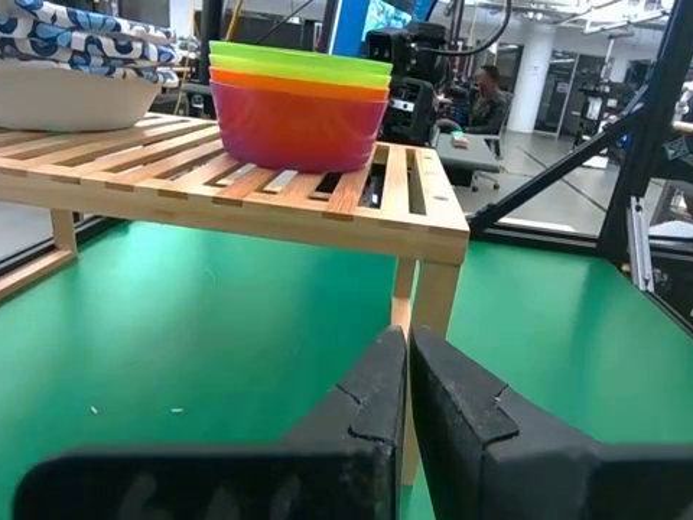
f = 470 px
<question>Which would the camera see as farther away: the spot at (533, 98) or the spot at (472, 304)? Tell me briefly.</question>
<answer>Probably the spot at (533, 98).</answer>
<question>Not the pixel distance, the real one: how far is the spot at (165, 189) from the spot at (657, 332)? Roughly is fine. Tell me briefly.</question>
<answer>Just about 53 cm.</answer>
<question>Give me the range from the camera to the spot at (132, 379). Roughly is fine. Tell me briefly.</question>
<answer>Close to 35 cm.</answer>
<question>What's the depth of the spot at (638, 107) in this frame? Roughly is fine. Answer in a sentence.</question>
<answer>The camera is 66 cm from the spot at (638, 107).</answer>
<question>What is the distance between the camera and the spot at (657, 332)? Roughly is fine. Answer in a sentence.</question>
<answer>The depth is 51 cm.</answer>
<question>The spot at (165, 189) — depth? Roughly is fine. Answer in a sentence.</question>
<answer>I'd estimate 22 cm.</answer>
